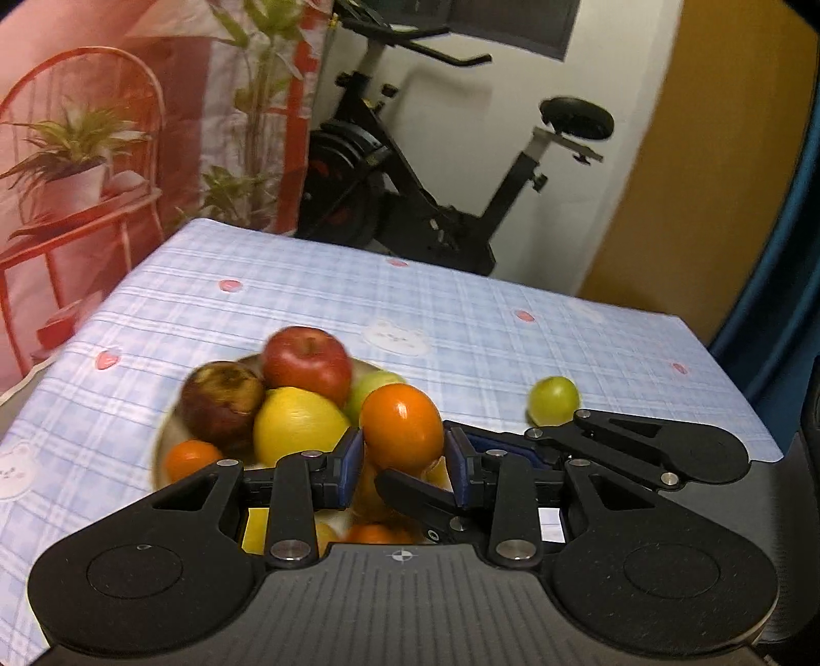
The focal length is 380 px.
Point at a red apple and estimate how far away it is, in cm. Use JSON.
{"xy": [308, 362], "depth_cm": 23.6}
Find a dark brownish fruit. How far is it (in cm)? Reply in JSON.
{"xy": [223, 400], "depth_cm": 20.0}
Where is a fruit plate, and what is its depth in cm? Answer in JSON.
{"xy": [163, 436], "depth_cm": 20.2}
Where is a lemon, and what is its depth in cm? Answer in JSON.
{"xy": [298, 431], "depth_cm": 19.3}
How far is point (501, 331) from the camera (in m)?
0.430
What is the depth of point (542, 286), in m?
1.359
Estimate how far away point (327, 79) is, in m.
1.233
